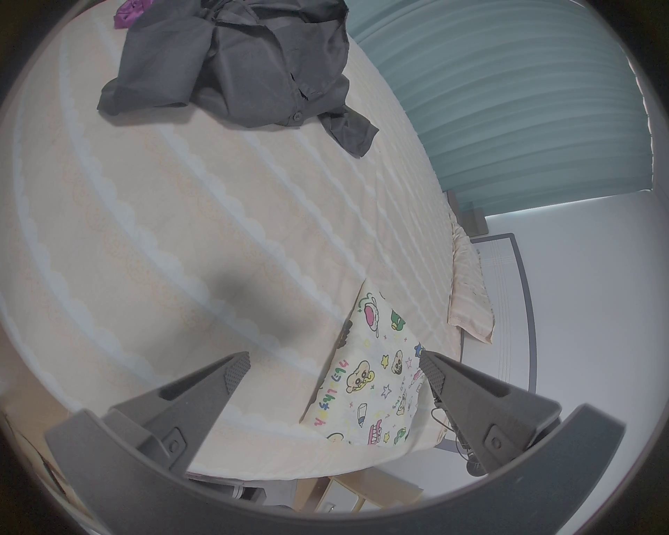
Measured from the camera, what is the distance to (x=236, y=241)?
0.502ft

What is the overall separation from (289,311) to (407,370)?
0.863 feet

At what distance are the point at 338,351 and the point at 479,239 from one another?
1.58 metres

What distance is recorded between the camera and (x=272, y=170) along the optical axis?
187 mm

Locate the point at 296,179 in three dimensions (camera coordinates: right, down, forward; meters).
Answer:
(-0.046, -0.111, 0.210)

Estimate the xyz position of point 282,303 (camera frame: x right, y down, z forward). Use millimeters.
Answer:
(-52, 37, 179)

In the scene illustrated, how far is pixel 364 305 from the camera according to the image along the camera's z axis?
0.812ft

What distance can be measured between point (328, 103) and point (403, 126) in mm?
697

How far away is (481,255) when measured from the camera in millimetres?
1123

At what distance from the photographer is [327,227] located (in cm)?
23.8

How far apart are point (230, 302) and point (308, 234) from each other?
0.12 meters

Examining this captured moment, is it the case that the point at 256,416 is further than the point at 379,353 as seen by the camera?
No

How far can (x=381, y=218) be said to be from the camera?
34.6cm

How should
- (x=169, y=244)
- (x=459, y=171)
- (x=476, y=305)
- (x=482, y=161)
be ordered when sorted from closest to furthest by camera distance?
(x=169, y=244)
(x=476, y=305)
(x=482, y=161)
(x=459, y=171)

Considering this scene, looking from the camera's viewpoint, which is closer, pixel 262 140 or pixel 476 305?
pixel 262 140

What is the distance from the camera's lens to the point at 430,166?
93.0 cm

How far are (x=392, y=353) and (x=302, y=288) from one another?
0.599 ft

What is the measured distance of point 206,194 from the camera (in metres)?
0.14

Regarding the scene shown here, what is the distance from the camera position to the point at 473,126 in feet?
2.81

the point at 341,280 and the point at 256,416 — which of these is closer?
the point at 256,416

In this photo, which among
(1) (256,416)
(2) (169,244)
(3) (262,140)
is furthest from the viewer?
(3) (262,140)

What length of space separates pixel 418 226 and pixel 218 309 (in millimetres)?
540

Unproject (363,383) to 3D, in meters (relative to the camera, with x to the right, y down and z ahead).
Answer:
(0.039, 0.148, 0.205)
